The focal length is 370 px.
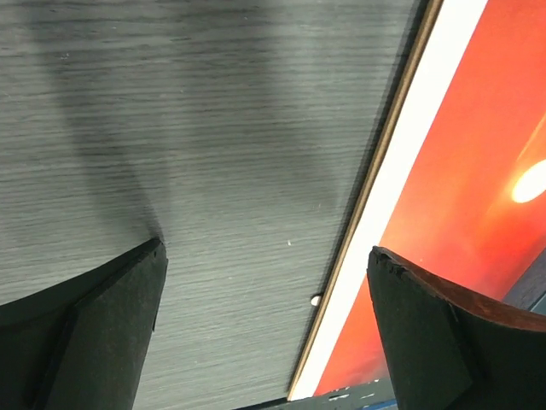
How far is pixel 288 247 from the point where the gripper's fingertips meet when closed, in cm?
2.4

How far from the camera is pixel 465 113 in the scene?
0.144m

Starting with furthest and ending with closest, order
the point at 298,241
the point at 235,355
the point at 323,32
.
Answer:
the point at 235,355, the point at 298,241, the point at 323,32

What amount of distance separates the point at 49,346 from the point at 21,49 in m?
0.074

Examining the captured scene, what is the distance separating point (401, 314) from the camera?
105 millimetres

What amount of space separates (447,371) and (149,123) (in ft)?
0.343

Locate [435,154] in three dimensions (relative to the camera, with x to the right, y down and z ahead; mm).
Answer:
(68, -21, 154)

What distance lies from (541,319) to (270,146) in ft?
0.302

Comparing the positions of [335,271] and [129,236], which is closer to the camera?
[129,236]

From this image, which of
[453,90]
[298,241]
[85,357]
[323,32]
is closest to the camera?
[85,357]

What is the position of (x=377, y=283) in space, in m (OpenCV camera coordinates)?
(0.036, 0.027, 0.129)

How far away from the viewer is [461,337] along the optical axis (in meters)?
0.074

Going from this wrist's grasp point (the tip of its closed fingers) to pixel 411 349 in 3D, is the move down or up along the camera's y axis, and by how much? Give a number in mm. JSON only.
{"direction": "down", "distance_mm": 20}

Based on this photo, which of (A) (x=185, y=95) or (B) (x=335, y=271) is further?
(B) (x=335, y=271)

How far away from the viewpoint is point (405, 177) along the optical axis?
158 mm

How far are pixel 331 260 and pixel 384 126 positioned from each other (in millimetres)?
75

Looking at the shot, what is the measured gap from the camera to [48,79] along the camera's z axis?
100mm

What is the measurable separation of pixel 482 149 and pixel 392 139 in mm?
49

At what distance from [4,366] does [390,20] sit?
12.8 cm

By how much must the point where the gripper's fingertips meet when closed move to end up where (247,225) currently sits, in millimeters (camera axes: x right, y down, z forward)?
(-7, -10, 6)

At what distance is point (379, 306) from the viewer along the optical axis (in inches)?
5.02

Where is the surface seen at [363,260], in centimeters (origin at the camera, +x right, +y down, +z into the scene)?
(4.6, 2.9, 18.8)

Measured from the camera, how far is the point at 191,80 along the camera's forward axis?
11.0cm

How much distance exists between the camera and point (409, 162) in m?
0.152

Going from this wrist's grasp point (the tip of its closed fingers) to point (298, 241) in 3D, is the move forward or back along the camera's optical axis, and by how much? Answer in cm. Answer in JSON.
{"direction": "forward", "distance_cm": 2.1}

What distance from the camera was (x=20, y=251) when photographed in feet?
0.439

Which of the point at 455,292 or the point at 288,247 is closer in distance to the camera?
the point at 455,292
